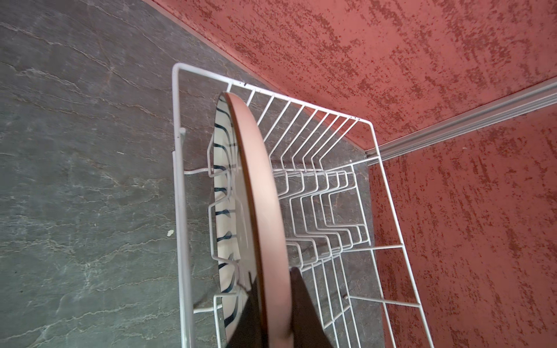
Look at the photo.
* **pixel column 484, row 81 depth from viewpoint (cm):** 37.3
* **real distance pixel column 331, row 44 to pixel column 111, row 190 (cm):** 36.9
* **farthest of pixel column 111, row 190 and pixel column 331, row 44:** pixel column 331, row 44
